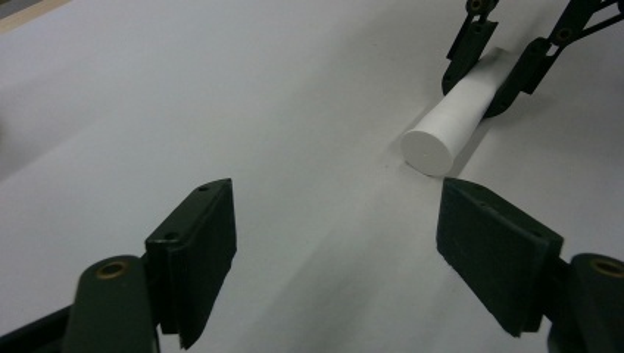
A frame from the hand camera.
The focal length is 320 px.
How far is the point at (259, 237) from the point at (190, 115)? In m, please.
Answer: approximately 0.104 m
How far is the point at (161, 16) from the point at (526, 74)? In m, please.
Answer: approximately 0.291 m
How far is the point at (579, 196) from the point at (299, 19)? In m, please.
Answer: approximately 0.231 m
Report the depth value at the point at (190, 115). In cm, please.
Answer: approximately 20.8 cm
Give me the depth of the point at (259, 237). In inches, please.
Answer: approximately 6.0 in
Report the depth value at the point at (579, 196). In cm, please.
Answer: approximately 15.1 cm
